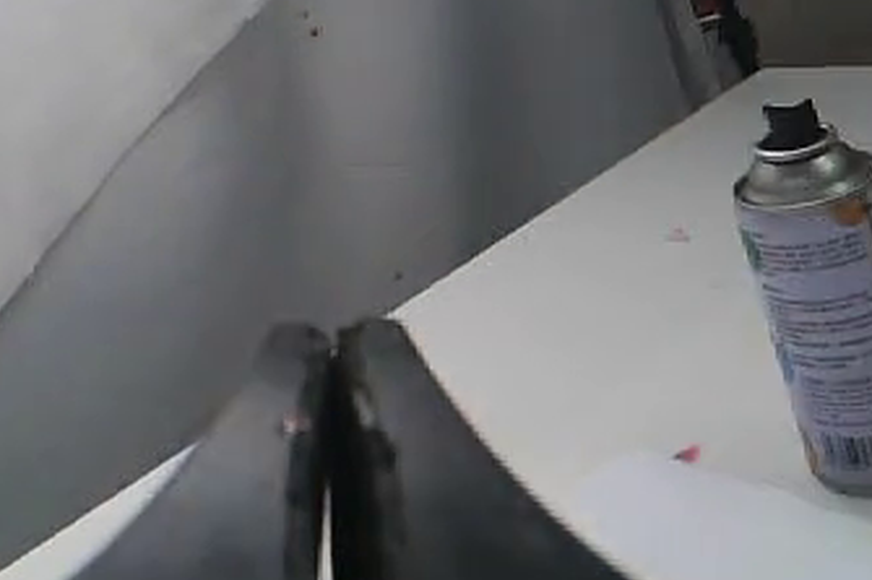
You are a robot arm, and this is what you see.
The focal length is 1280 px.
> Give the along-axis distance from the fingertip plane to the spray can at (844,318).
0.345 meters
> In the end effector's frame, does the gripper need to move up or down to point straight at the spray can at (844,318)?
down
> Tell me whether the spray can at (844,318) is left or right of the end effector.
right
